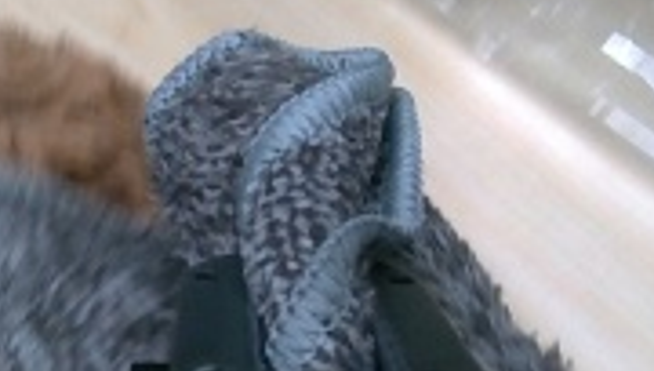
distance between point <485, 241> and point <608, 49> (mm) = 105
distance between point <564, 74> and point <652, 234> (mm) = 76
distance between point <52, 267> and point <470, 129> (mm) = 195
